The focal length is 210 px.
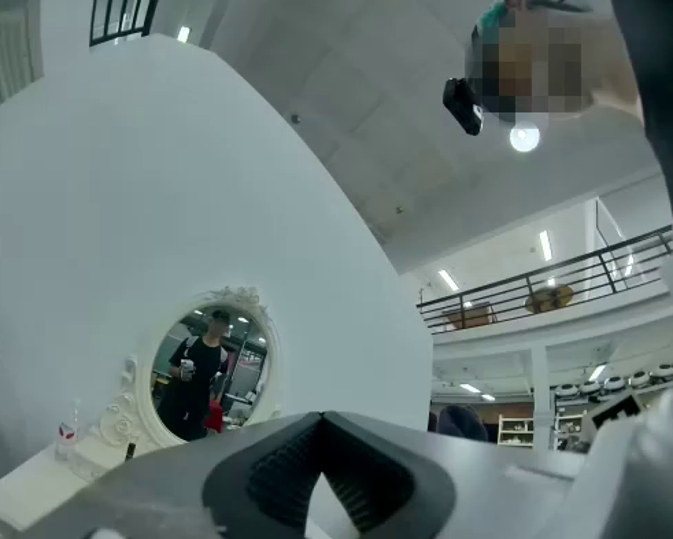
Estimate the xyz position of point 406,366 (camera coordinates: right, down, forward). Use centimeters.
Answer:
(53.5, 70.6, 140.1)

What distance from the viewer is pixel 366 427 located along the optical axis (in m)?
0.077

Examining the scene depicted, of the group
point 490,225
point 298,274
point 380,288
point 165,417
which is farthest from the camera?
point 490,225

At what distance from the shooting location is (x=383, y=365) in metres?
1.234

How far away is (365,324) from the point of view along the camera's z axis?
126.8 cm

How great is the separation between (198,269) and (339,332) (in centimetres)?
77.7

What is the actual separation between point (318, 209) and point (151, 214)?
99.5 cm

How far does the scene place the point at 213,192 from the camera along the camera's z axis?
3.085 feet

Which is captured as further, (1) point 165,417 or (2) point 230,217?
(2) point 230,217

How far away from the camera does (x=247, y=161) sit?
1.182m

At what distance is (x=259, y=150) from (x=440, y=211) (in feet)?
11.594

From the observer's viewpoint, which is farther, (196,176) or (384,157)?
(384,157)

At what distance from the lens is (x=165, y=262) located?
673 millimetres

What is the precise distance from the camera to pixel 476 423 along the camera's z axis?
164 mm

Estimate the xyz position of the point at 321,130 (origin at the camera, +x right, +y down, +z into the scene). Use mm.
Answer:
(-227, -2569, 3566)

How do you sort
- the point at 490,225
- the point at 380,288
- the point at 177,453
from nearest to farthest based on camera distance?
the point at 177,453
the point at 380,288
the point at 490,225

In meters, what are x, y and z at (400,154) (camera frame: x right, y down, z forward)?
(1.195, -2.134, 3.639)

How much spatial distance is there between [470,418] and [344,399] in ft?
3.073

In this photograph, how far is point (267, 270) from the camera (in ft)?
3.176

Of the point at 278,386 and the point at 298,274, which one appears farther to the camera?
the point at 298,274

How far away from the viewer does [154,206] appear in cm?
71.8

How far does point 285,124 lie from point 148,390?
6.754ft

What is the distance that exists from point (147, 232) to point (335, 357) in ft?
3.486
